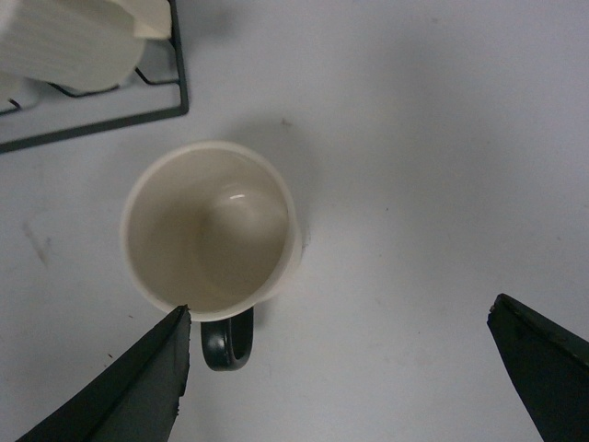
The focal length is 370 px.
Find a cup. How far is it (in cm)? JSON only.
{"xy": [212, 241], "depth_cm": 27.6}
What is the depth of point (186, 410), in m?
0.260
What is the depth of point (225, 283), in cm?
27.0
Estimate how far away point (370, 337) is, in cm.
25.6
